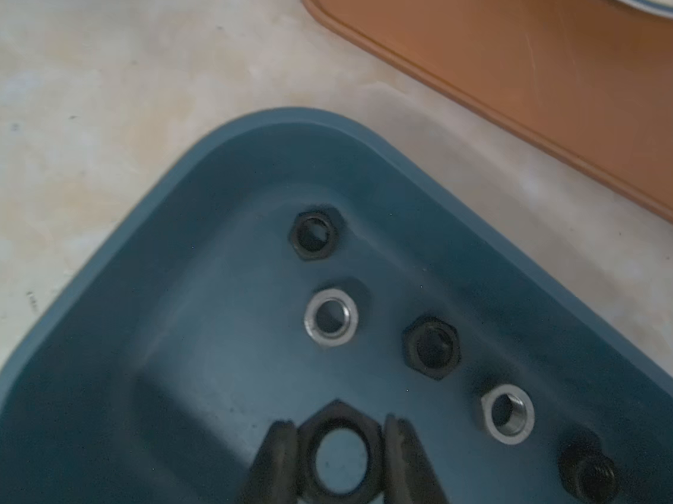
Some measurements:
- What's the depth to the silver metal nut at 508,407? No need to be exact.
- approx. 19cm
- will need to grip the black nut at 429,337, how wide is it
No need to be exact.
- approx. 3cm
